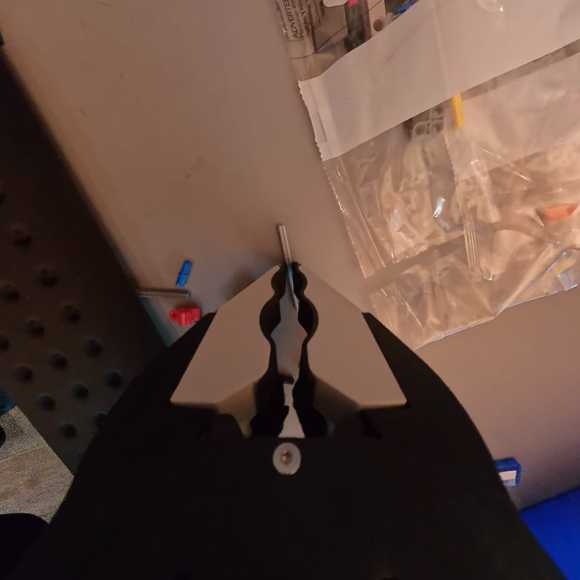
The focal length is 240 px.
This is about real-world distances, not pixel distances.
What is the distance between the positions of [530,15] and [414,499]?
185 millimetres

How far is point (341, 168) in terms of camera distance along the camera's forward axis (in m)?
0.14

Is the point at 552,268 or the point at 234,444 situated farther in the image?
the point at 552,268

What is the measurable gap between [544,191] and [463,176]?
47 mm

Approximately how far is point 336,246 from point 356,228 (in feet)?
0.06

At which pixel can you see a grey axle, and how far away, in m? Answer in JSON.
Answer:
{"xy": [282, 241], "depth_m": 0.148}

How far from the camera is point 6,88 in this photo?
117 millimetres

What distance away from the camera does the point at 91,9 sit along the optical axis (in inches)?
4.74

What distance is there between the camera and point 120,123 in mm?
133

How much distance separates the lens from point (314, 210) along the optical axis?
5.80 inches

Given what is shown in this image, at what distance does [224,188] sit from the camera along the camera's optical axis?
0.468 feet

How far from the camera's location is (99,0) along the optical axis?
0.393ft

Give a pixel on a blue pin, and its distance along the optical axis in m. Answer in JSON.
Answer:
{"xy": [184, 273], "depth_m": 0.147}

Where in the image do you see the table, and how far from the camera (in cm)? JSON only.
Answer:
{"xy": [157, 125], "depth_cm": 13.4}

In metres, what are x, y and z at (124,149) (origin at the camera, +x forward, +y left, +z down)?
(0.136, 0.092, -0.078)

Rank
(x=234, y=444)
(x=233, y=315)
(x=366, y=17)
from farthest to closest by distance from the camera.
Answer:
(x=366, y=17) → (x=233, y=315) → (x=234, y=444)

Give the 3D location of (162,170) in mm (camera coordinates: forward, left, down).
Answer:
(139, 73, -68)

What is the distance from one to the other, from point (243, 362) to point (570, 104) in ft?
0.68

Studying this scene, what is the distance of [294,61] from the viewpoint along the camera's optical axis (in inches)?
5.06

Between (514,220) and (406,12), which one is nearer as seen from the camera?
(406,12)
